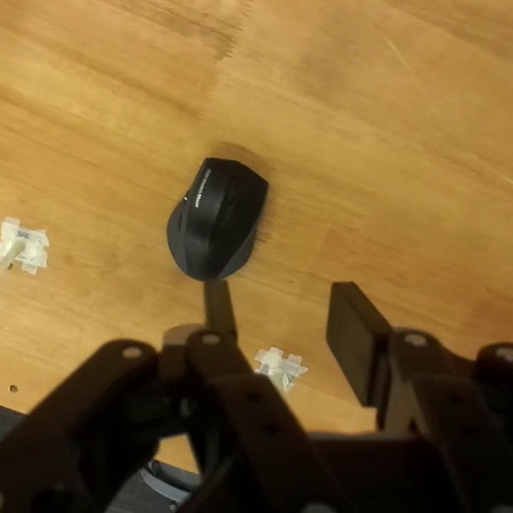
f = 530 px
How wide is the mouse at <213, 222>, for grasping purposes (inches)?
Approximately 2.6 in
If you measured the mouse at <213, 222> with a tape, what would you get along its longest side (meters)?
Approximately 0.096 m
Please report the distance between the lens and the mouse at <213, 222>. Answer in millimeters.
Approximately 400 mm
